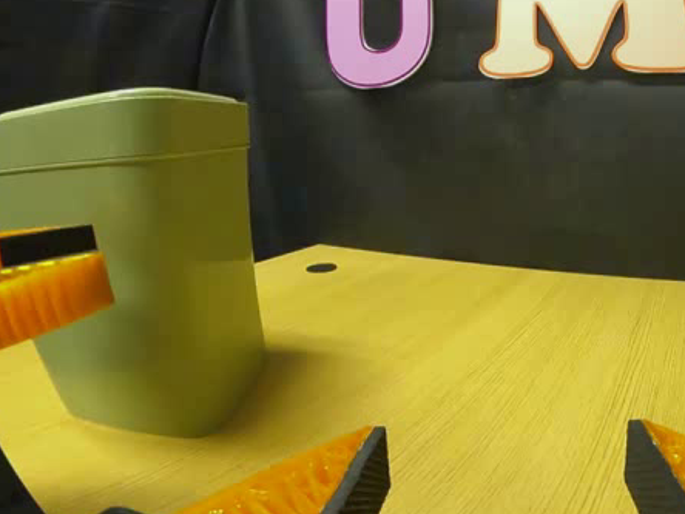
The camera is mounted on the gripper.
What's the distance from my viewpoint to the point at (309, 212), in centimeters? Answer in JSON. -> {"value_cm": 107.4}
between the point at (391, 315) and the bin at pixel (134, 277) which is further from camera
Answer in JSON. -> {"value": "point at (391, 315)"}
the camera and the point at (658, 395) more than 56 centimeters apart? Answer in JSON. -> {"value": false}
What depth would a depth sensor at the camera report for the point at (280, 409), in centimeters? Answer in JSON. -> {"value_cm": 39.6}
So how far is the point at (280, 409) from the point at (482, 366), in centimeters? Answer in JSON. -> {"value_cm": 18.4}
